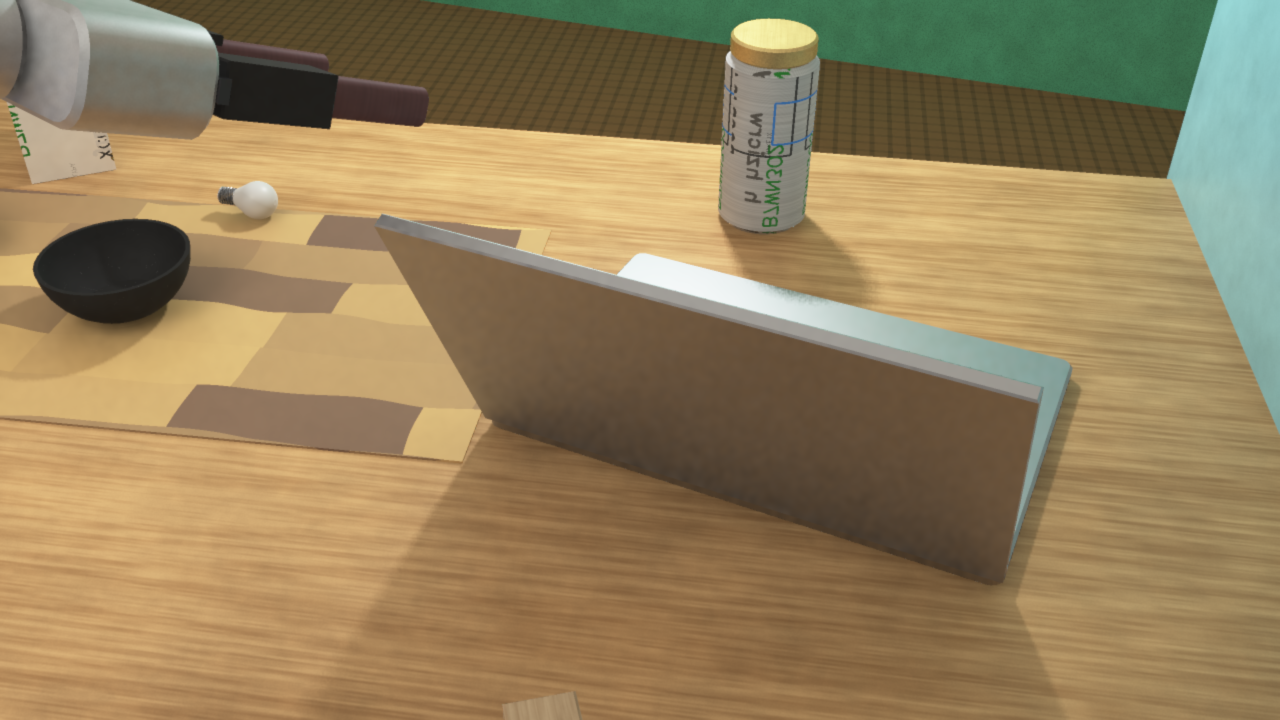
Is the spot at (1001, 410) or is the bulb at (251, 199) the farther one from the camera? bulb at (251, 199)
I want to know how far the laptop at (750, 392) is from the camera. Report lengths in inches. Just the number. 23.0
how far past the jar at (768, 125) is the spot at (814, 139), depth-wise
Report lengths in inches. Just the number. 67.5
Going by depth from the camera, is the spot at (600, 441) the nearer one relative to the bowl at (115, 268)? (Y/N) Y.
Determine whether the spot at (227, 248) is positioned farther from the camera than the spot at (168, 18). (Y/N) Y.
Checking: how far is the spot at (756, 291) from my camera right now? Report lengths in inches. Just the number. 34.3
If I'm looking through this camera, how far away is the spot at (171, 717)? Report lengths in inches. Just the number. 23.0
